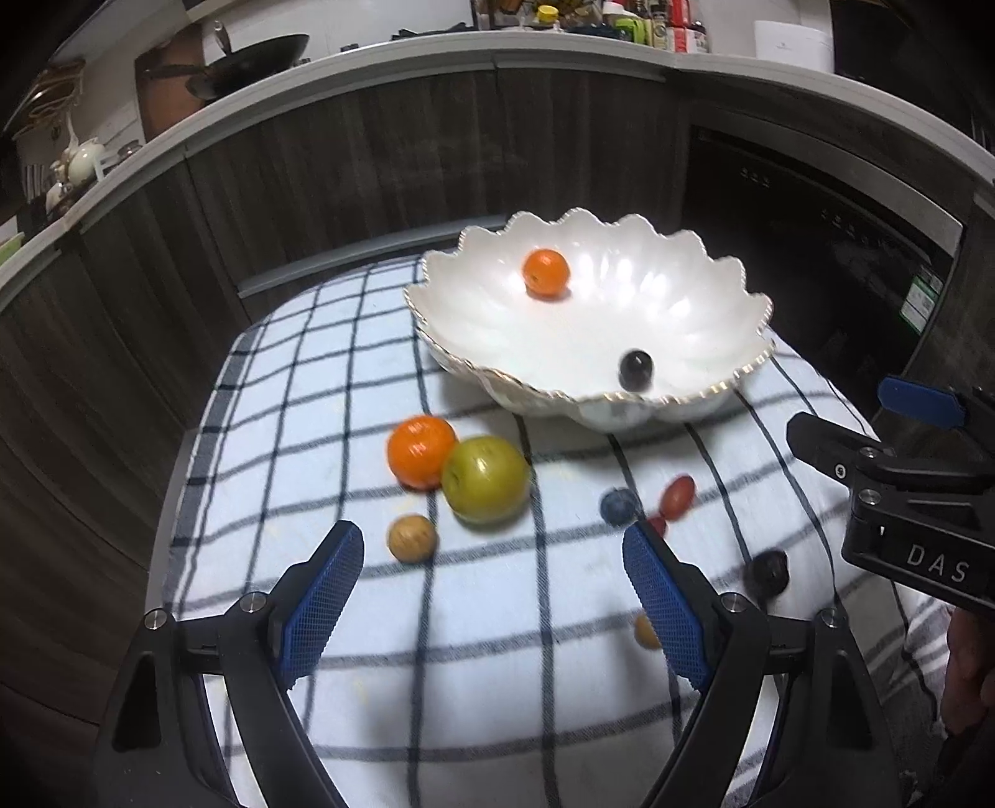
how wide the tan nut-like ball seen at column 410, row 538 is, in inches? about 1.1 in
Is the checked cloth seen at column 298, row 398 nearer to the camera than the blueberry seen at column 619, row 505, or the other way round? the blueberry
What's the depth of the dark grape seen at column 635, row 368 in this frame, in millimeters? about 252 mm
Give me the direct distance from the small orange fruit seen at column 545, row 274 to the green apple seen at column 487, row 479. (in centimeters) about 22.1 cm
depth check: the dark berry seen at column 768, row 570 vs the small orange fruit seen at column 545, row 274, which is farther the small orange fruit
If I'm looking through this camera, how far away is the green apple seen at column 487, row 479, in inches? about 7.5 in
